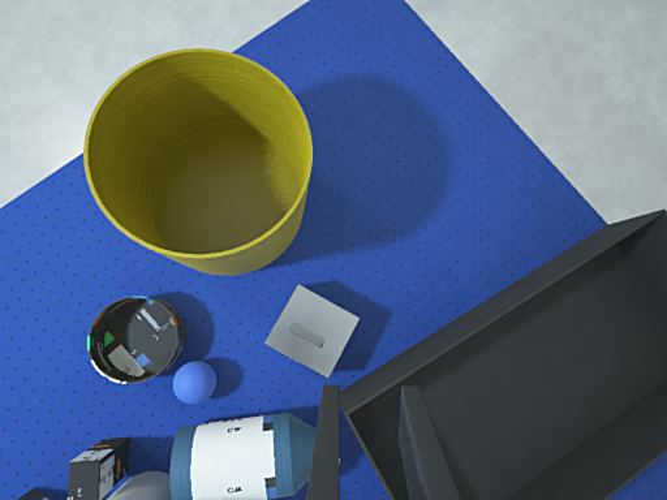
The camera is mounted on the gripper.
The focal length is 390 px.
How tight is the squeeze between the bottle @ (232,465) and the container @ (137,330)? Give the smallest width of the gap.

1.8 inches

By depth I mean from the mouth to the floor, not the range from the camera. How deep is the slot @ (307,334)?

0.4 inches

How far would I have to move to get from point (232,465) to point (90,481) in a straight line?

4.0 inches

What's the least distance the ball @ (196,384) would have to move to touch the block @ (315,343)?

2.0 inches

